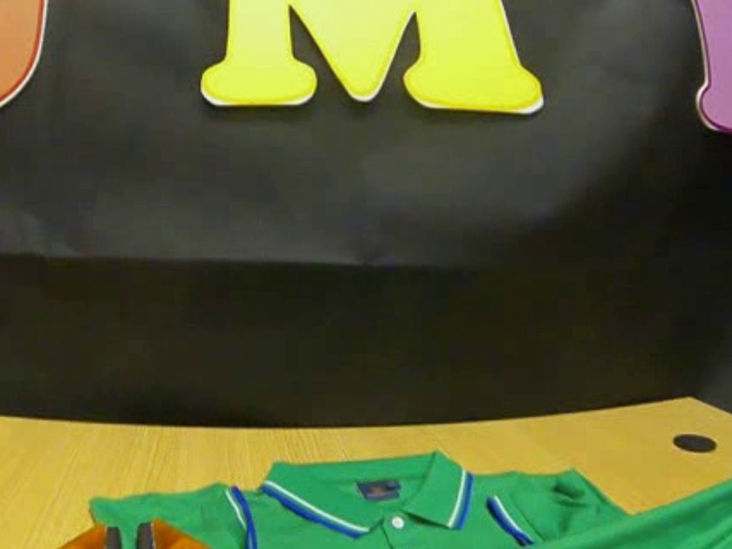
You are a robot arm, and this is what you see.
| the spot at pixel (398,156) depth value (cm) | 54 |
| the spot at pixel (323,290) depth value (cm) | 53 |
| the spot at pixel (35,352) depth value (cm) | 46 |
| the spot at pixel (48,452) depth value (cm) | 37 |
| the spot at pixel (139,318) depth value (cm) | 49 |
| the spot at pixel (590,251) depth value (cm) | 60 |
